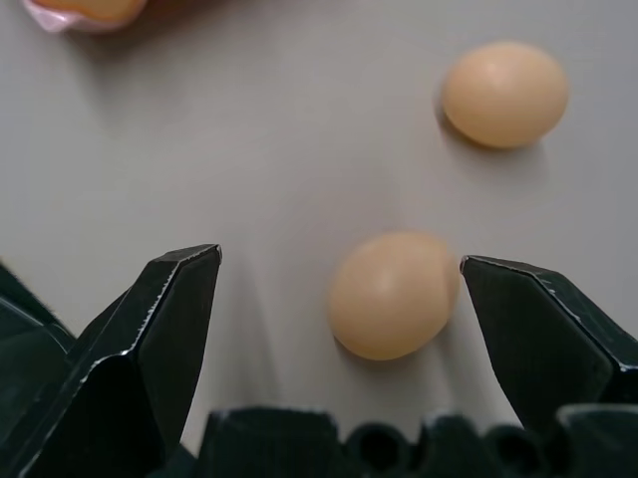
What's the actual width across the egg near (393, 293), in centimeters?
3.7
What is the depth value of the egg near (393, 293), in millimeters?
107
